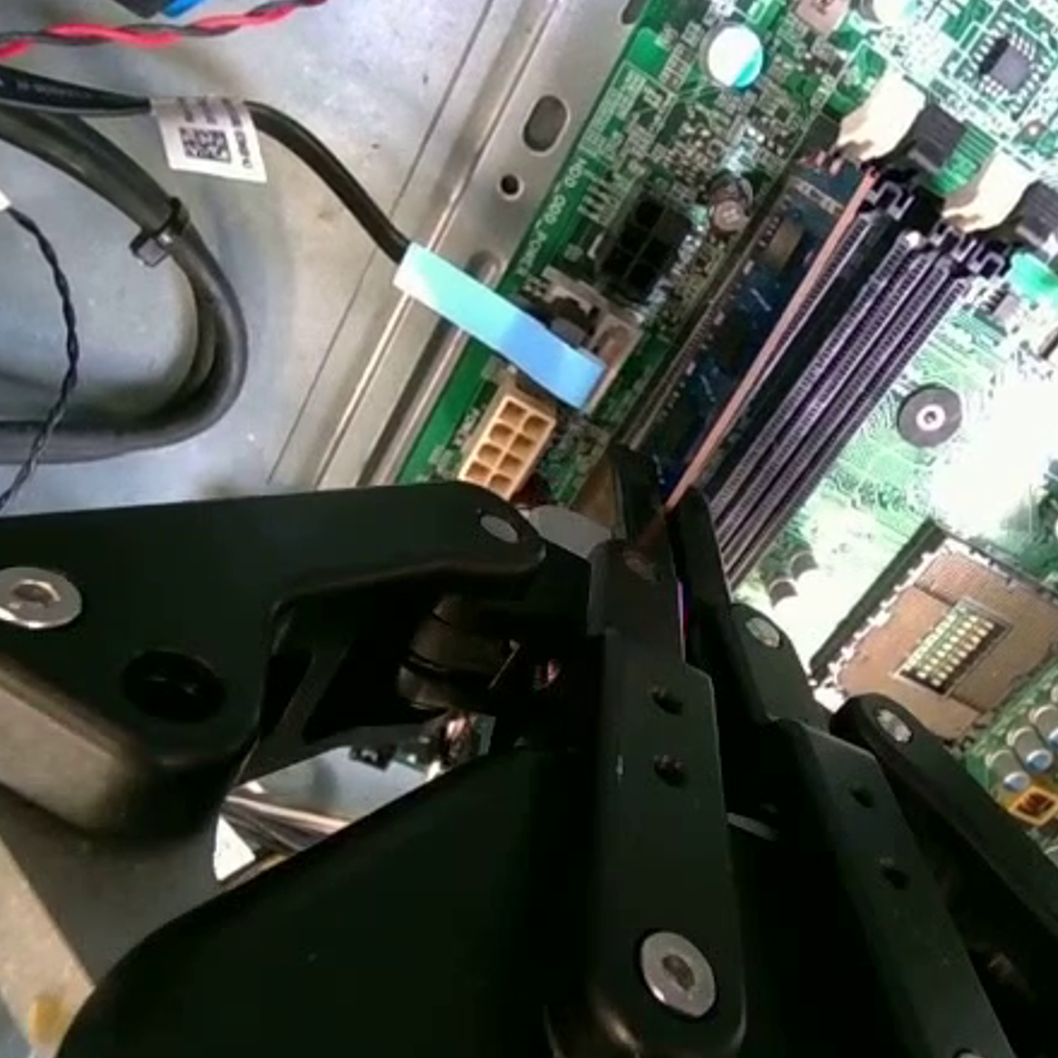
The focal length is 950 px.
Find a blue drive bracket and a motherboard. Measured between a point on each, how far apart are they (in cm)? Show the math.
Blue drive bracket: at (518, 337), depth: about 14.8 cm
Motherboard: at (967, 268), depth: about 15.2 cm
Gap in the image plane: about 7.3 cm
Depth gap = 15.2 - 14.8 = 0.4 cm
Straight-line distance = sqrt(gap in the image plane^2 + depth gap^2) = sqrt(7.3^2 + 0.4^2) = 7.3 cm
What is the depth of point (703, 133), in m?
0.151
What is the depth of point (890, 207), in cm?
14.6
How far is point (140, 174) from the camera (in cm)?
15.1
